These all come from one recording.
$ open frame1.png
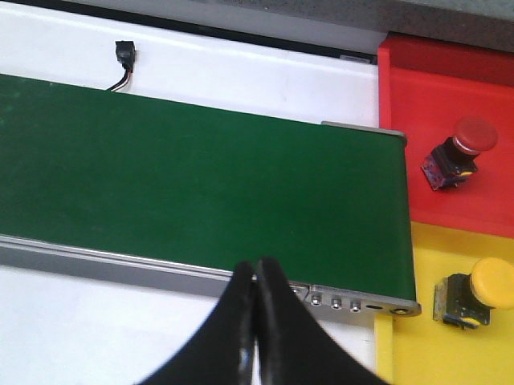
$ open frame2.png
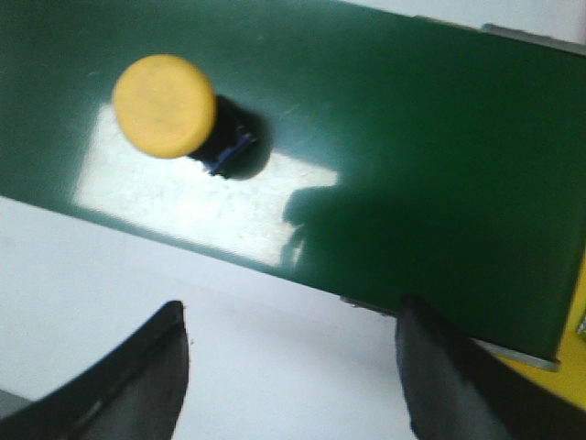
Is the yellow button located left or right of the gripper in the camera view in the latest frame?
Left.
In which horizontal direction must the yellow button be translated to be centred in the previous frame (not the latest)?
Left.
